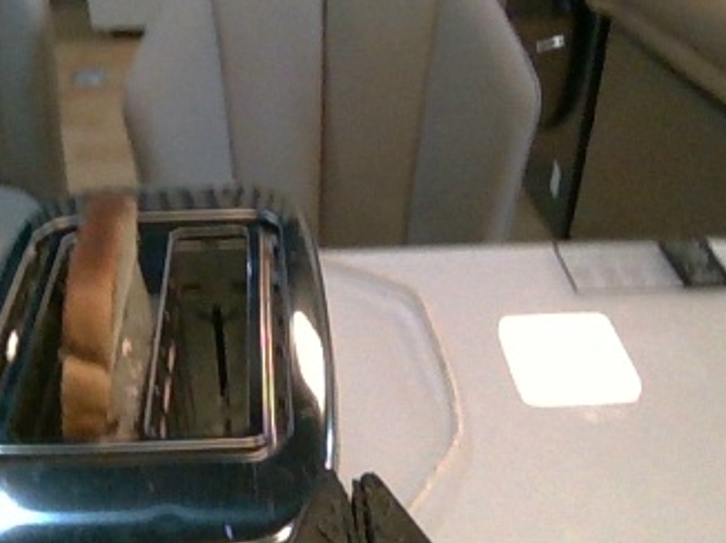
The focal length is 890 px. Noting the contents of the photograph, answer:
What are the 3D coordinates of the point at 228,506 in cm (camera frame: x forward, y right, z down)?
(28.2, -4.4, 7.6)

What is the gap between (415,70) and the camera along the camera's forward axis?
1.09 meters

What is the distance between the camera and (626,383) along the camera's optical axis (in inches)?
25.08

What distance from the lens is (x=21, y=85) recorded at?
1.28 meters

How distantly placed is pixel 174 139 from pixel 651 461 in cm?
66.4

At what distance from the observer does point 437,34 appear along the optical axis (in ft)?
3.51

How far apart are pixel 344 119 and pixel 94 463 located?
88.4 cm

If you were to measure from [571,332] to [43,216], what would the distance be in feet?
1.34

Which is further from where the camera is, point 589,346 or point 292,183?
point 292,183

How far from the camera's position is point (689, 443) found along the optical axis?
593 mm

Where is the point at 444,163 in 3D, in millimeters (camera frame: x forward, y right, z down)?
(1120, 98, -133)

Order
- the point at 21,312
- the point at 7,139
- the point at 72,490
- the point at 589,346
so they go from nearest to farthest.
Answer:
the point at 72,490, the point at 21,312, the point at 589,346, the point at 7,139

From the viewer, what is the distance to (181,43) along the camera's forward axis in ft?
3.34

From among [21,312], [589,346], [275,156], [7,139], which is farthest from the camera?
[7,139]

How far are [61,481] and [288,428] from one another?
80mm

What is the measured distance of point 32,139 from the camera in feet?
4.34

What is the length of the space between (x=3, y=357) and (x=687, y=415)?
0.46m

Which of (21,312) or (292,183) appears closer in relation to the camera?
(21,312)

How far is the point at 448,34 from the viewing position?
106.2 cm

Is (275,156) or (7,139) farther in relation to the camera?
(7,139)

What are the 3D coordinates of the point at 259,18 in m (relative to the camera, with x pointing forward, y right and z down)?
(1.057, -0.125, -0.300)

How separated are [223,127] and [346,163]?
171 millimetres

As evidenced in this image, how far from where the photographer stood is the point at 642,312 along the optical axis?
2.329 ft
